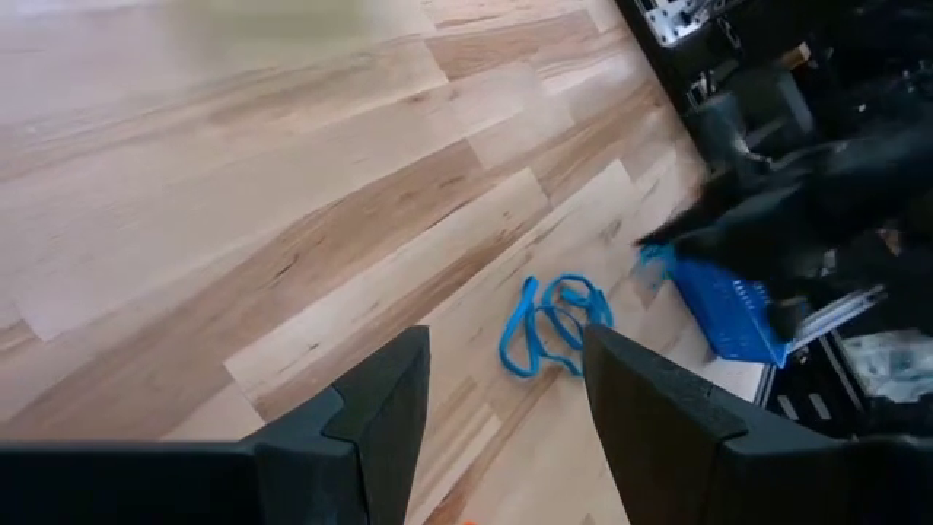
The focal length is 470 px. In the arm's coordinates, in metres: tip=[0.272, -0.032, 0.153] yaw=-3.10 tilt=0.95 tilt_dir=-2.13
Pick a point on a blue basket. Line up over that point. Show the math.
Blue basket: pixel (726, 301)
Going straight down, the gripper lands at: (283, 407)
Error right in the image: about 0.400 m
Error up in the image: about 0.119 m
Image right, in the arm's axes = (cos(yaw), sin(yaw)) = (cos(-3.10), sin(-3.10)) = (-0.999, -0.042)
Image up, in the arm's axes = (-sin(yaw), cos(yaw)) = (0.042, -0.999)
Move = error right * image right + error up * image up = 0.400 * (-0.999, -0.042) + 0.119 * (0.042, -0.999) = (-0.395, -0.136) m
Target = tip + move = (0.272, -0.032) + (-0.395, -0.136) = (-0.123, -0.168) m
Length of the move = sqrt((-0.395)^2 + (-0.136)^2) = 0.418 m
Already lined up (within 0.02 m)? 0.418 >= 0.02, so no
